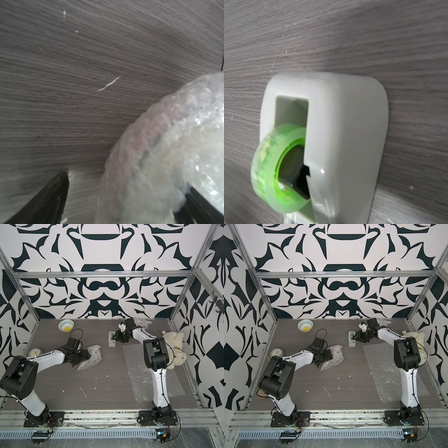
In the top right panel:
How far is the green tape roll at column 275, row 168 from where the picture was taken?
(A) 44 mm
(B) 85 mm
B
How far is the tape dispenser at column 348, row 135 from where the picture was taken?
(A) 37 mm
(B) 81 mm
B
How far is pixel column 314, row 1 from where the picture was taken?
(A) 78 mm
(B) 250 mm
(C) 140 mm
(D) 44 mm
C
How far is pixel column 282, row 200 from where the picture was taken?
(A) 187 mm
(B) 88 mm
B
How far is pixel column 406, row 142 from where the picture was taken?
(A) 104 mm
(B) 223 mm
A
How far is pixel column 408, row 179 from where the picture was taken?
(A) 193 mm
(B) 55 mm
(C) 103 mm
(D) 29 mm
C
